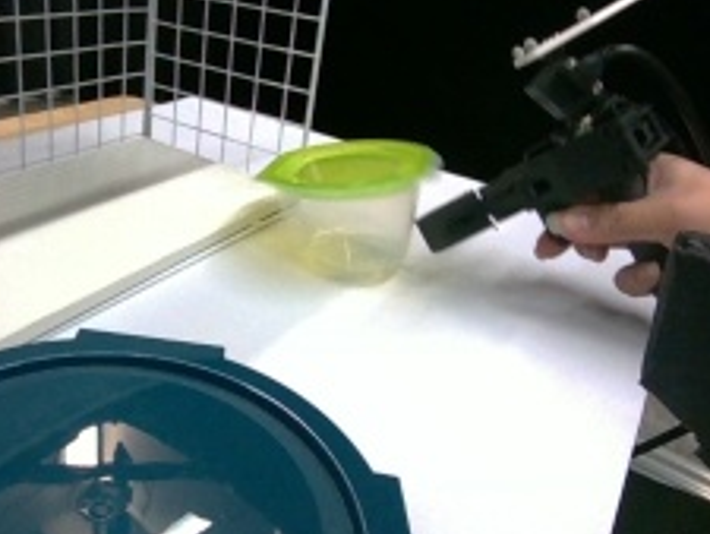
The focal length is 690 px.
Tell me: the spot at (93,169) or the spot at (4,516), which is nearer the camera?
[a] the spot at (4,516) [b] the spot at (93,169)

[a]

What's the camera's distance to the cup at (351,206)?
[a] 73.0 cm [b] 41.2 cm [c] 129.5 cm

[b]

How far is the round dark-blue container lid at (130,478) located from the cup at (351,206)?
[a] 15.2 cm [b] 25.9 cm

[b]

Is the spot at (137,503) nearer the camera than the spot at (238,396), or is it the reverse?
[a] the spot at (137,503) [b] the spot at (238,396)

[a]

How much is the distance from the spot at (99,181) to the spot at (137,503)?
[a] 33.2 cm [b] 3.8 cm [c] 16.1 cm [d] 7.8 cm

[a]

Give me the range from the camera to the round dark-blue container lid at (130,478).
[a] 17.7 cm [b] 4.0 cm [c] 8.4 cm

[a]

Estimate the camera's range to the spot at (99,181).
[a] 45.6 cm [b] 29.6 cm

[a]

